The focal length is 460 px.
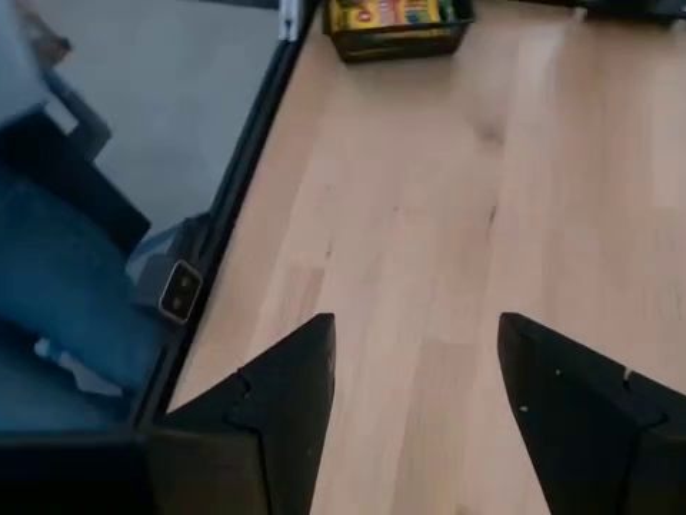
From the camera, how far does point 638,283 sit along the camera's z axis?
37.8 centimetres

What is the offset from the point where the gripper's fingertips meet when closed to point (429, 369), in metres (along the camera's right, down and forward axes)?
(0.051, 0.073, 0.265)

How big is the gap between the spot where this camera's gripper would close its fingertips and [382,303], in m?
0.292

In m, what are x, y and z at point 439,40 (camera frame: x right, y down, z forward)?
(0.100, -0.224, 0.473)

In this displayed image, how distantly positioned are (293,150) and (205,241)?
0.125 metres

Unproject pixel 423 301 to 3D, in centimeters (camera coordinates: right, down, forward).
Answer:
(7.0, 3.7, 39.6)

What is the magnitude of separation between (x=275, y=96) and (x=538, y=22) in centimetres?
30.6

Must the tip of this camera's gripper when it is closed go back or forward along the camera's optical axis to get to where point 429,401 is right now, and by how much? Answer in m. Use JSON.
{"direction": "forward", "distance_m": 0.255}

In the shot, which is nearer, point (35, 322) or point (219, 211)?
point (219, 211)

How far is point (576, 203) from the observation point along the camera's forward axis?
41.4 centimetres

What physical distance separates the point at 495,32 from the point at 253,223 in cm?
34.2

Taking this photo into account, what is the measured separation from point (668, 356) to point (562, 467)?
359mm

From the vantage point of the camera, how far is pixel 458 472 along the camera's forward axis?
1.118 ft

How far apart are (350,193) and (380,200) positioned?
0.099 ft

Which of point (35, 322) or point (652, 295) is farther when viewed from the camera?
point (35, 322)

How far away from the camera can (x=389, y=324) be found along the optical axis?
39.1 centimetres

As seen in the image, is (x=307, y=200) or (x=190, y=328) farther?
(x=307, y=200)

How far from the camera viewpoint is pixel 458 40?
0.472 m

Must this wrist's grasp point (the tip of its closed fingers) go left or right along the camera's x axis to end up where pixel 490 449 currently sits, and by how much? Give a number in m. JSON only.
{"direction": "right", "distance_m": 0.093}

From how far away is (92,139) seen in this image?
927mm

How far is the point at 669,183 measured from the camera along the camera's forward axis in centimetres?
41.0

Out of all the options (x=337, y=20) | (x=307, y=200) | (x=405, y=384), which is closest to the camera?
(x=405, y=384)

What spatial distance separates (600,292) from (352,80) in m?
0.327

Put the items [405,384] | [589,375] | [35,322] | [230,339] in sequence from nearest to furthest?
[589,375]
[405,384]
[230,339]
[35,322]

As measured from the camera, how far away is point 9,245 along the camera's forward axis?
699 millimetres

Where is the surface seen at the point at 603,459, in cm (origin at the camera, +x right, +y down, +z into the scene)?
(3.8, 2.9, 6.4)

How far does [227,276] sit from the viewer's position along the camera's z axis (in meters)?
0.428
